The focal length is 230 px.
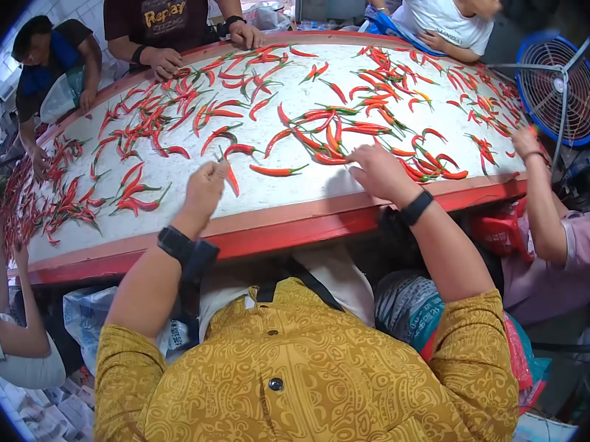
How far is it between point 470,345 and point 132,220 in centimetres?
60.5

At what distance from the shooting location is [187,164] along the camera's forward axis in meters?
0.43

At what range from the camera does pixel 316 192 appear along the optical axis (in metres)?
0.42

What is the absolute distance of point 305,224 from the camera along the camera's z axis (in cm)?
39.4

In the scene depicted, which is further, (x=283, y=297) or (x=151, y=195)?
(x=151, y=195)

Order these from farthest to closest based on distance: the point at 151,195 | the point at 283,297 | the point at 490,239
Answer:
1. the point at 490,239
2. the point at 151,195
3. the point at 283,297

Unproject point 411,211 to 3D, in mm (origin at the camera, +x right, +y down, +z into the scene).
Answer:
(167, -14, 296)

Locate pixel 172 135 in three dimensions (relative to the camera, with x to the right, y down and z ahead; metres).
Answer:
(-0.290, -0.203, 0.455)

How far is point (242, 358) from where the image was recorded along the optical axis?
18.7 centimetres

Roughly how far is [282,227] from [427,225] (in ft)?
0.77

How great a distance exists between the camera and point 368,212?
1.334 feet

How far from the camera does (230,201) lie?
0.41 metres

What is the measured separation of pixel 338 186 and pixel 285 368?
1.094 ft

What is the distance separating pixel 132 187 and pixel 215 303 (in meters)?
0.32

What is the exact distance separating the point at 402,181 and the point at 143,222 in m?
0.49

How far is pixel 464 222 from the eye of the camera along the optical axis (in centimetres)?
55.5

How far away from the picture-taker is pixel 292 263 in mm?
482

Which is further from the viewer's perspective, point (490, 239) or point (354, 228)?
point (490, 239)

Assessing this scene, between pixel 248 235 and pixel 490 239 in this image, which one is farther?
pixel 490 239

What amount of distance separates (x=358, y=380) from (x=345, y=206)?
30.5cm

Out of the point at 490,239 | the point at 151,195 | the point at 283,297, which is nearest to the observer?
the point at 283,297

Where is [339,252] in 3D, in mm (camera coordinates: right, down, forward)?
(99, 71, 502)

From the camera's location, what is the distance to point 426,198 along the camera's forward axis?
285 millimetres
